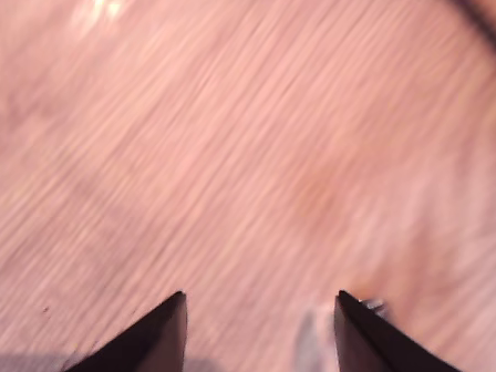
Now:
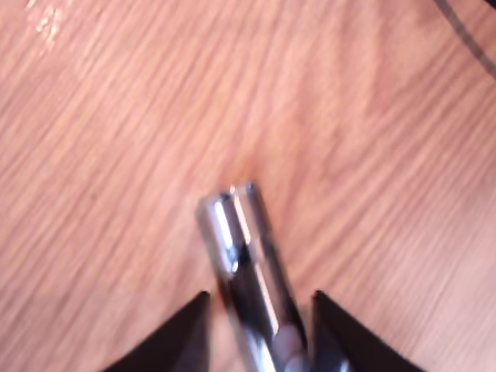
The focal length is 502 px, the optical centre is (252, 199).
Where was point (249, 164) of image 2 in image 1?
[376, 278]
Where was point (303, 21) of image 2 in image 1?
[427, 157]
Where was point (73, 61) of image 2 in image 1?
[245, 195]
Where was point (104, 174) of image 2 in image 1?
[262, 285]
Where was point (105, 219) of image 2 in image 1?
[261, 322]
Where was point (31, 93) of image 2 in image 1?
[213, 221]
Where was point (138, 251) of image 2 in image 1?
[285, 349]
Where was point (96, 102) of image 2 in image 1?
[260, 228]
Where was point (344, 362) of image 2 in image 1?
on the gripper
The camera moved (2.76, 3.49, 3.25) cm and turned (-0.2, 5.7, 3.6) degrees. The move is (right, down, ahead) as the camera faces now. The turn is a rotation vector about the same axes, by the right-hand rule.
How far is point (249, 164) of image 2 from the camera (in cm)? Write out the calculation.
Same point in image 1: (376, 278)
Lens distortion: small
Corrected for the turn = (376, 278) rotated by (0.2, -5.7, -3.6) degrees = (329, 268)
Shift in y = 268 - 164 = 104 px
Pixels from centre = 268 - 199 = 69 px
Depth = (focal length * move down - pixels from centre * move ahead) / shift = (502 * 3.49 - 69 * 3.25) / 104 = (1751.98 - 224.25) / 104 = 1527.73 / 104 = 14.7 cm
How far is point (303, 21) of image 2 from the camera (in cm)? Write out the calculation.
Same point in image 1: (427, 157)
Lens distortion: small
Corrected for the turn = (427, 157) rotated by (0.2, -5.7, -3.6) degrees = (370, 147)
Shift in y = 147 - 21 = 126 px
Pixels from centre = 147 - 199 = -52 px
Depth = (focal length * move down - pixels from centre * move ahead) / shift = (502 * 3.49 - (-52) * 3.25) / 126 = (1751.98 - (-169)) / 126 = 1920.98 / 126 = 15.2 cm
